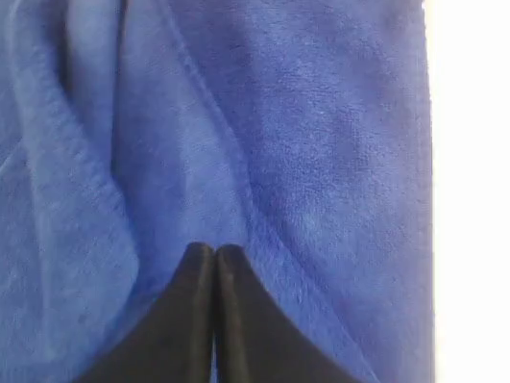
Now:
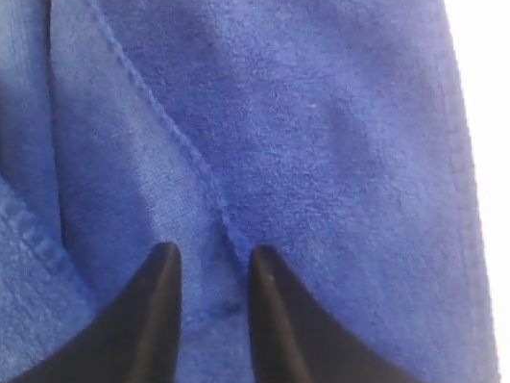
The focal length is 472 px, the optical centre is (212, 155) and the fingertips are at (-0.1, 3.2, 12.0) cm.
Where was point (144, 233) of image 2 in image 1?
[178, 189]
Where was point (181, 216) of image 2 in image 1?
[208, 179]
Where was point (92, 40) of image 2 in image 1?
[158, 37]
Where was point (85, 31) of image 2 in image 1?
[152, 28]
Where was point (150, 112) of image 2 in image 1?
[198, 96]
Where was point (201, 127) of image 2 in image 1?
[231, 117]
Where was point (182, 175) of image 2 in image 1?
[214, 148]
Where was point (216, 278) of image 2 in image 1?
[231, 228]
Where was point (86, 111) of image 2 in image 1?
[144, 90]
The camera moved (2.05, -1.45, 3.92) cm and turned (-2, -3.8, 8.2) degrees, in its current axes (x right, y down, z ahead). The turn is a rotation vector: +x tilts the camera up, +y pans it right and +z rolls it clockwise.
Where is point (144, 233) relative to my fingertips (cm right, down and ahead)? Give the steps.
Match in image 1: (178, 189)
Lens distortion: small
Without the rotation = (178, 189) rotated by (2, 3.8, -8.2) degrees = (213, 175)
Parallax in x = 213 - 144 = 69 px
Pixels from centre = 213 - 212 = 1 px
Depth = (focal length * move right - pixels from centre * move ahead) / parallax = (472 * 2.05 - 1 * 3.92) / 69 = (967.6 - 3.92) / 69 = 963.68 / 69 = 14.0 cm
Right of the camera = (x - centre x) * depth / focal length = (144 - 212) * 14.0 / 472 = -2.0 cm
Down from the camera = (y - centre y) * depth / focal length = (233 - 155) * 14.0 / 472 = 2.3 cm
From the fingertips = (right, down, depth) - fingertips = (-2.0, 2.3, 14.0) - (-0.1, 3.2, 12.0) = (-1.9, -0.9, 2.0) cm
Is that point where the fingertips would close? no
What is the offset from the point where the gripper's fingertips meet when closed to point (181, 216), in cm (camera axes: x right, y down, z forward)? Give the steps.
Match in image 1: (208, 179)
Lens distortion: small
Without the rotation = (208, 179) rotated by (2, 3.8, -8.2) degrees = (242, 161)
Parallax in x = 242 - 181 = 61 px
Pixels from centre = 242 - 212 = 30 px
Depth = (focal length * move right - pixels from centre * move ahead) / parallax = (472 * 2.05 - 30 * 3.92) / 61 = (967.6 - 117.6) / 61 = 850 / 61 = 13.9 cm
Right of the camera = (x - centre x) * depth / focal length = (181 - 212) * 13.9 / 472 = -0.9 cm
Down from the camera = (y - centre y) * depth / focal length = (216 - 155) * 13.9 / 472 = 1.8 cm
From the fingertips = (right, down, depth) - fingertips = (-0.9, 1.8, 13.9) - (-0.1, 3.2, 12.0) = (-0.8, -1.4, 1.9) cm
Is that point where the fingertips would close? no
